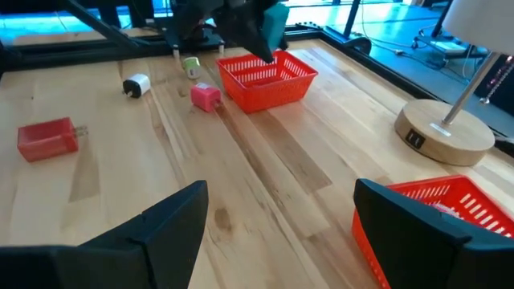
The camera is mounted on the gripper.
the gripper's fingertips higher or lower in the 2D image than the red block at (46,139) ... lower
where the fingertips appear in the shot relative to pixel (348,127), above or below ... below
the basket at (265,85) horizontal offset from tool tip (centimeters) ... 0.7 to the left
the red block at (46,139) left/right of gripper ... left
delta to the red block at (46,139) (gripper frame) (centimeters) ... 28.0 to the left / 5.1 down / 20.6 forward
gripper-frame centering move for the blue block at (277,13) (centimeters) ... 0.6 to the right / 9.4 up
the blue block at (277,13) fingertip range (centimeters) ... 26.4
